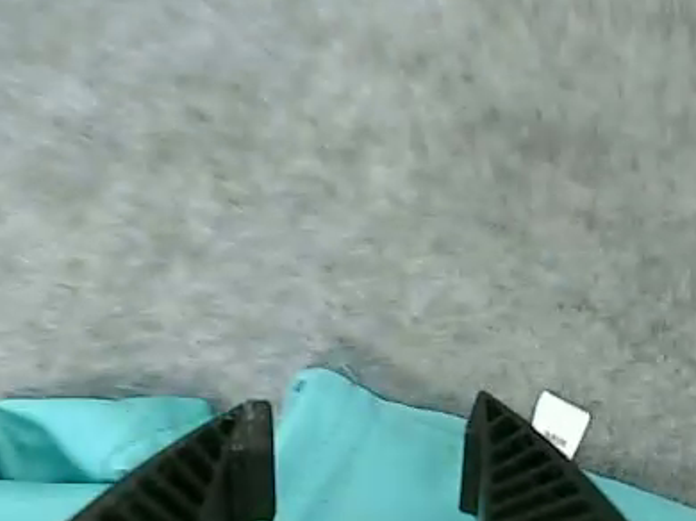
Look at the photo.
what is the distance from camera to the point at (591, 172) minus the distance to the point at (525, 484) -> 8.9 centimeters
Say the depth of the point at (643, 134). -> 19.1 centimeters
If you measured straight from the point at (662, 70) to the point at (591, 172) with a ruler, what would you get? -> 2.6 centimeters
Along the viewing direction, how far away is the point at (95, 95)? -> 18.0 centimeters
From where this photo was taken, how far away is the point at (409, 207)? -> 19.2 centimeters
